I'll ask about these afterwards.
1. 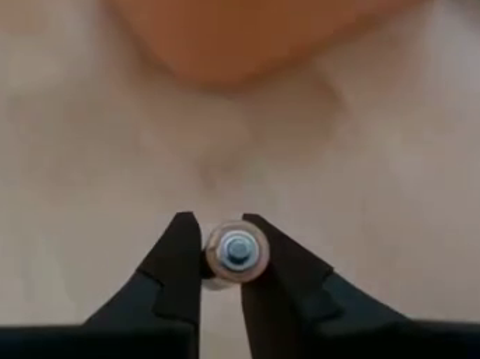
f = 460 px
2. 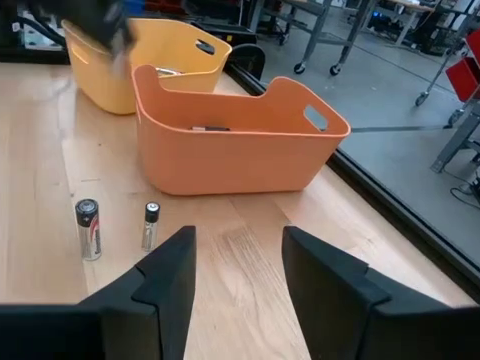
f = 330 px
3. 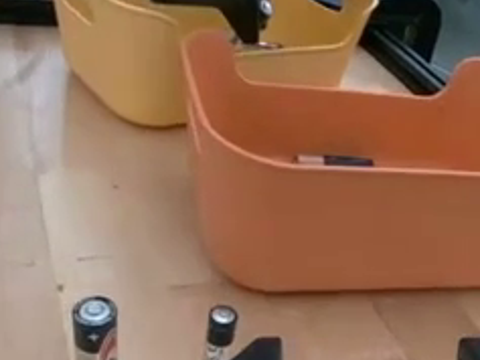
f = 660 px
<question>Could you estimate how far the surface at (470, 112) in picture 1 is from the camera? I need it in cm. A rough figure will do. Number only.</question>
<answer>21</answer>
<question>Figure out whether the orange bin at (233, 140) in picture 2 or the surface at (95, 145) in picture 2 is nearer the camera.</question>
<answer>orange bin at (233, 140) in picture 2</answer>
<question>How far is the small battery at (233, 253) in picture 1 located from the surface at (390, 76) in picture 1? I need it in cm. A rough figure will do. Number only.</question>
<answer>16</answer>
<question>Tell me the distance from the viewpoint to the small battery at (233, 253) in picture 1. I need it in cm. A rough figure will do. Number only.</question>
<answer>9</answer>
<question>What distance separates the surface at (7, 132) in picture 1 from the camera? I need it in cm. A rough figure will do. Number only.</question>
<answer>18</answer>
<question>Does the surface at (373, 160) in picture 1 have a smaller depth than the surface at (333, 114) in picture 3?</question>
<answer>Yes</answer>
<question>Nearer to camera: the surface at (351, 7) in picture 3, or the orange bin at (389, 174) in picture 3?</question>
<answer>orange bin at (389, 174) in picture 3</answer>
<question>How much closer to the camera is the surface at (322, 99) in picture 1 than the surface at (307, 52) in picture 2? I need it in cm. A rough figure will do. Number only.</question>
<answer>331</answer>
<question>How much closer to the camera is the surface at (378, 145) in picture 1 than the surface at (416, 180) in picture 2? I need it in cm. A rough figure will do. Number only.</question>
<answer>216</answer>
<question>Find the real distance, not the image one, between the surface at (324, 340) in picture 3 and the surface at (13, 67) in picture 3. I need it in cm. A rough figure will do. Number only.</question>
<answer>30</answer>
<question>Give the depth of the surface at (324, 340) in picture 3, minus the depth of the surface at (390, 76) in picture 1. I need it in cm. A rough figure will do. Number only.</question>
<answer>7</answer>
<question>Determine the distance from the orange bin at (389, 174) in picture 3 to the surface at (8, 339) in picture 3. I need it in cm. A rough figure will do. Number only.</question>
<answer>16</answer>
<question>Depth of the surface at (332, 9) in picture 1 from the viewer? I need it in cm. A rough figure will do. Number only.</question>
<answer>20</answer>
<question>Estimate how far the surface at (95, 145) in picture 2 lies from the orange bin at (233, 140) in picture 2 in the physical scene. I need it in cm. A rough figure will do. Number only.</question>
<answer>16</answer>
